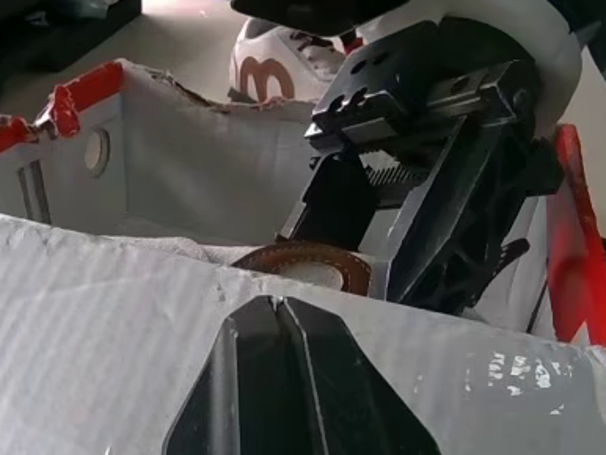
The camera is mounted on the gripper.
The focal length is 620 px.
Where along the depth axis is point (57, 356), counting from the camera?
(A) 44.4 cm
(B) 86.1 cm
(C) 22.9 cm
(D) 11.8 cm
D
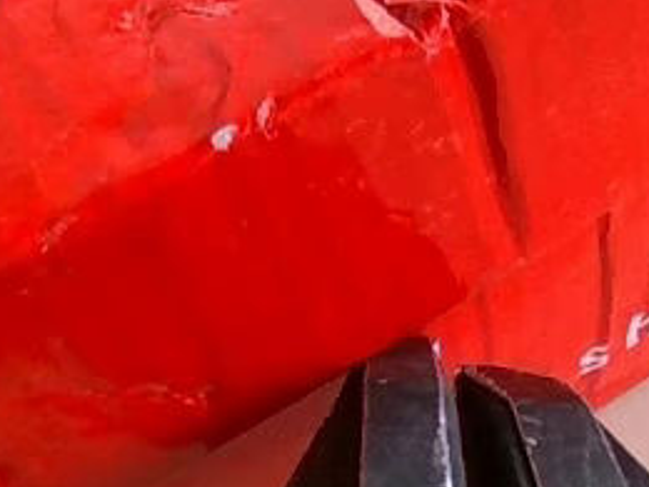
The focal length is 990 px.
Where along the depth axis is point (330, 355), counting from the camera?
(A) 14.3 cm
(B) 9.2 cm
B
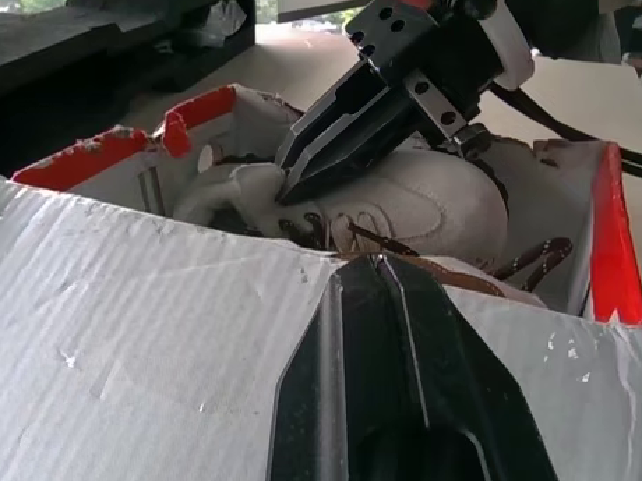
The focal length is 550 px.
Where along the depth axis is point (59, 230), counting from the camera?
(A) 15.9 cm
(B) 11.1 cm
A
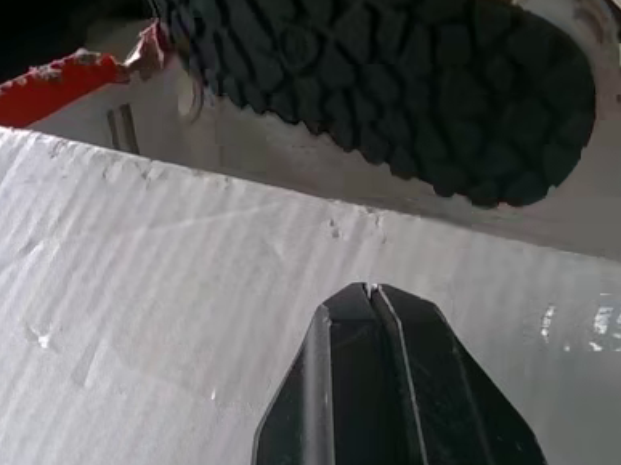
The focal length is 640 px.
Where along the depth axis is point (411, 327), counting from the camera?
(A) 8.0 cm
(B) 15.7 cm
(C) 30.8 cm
A
